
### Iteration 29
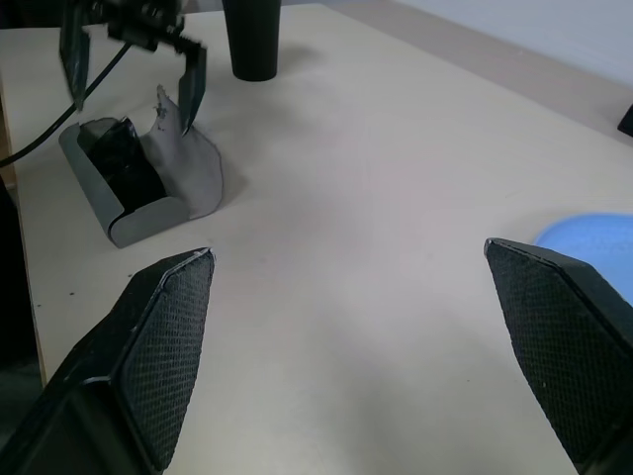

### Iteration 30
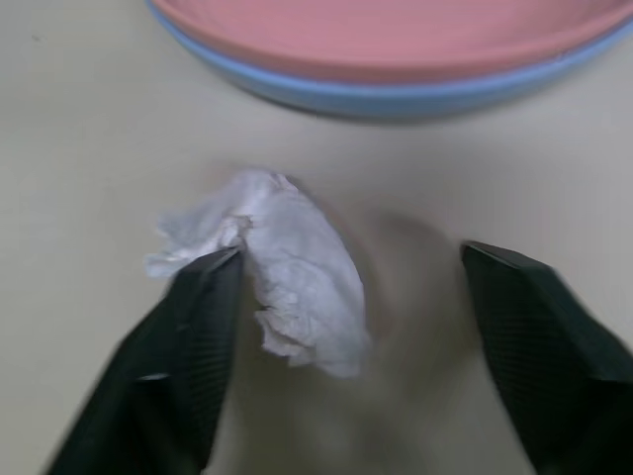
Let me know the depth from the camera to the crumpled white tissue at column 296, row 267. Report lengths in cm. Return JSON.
{"answer_cm": 9.5}
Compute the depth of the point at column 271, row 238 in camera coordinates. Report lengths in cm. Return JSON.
{"answer_cm": 9.3}
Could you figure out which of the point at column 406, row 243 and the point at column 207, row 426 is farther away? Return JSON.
{"answer": "point at column 406, row 243"}
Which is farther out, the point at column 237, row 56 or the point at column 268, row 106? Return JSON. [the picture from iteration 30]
{"answer": "point at column 268, row 106"}
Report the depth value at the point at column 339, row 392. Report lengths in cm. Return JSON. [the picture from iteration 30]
{"answer_cm": 9.3}
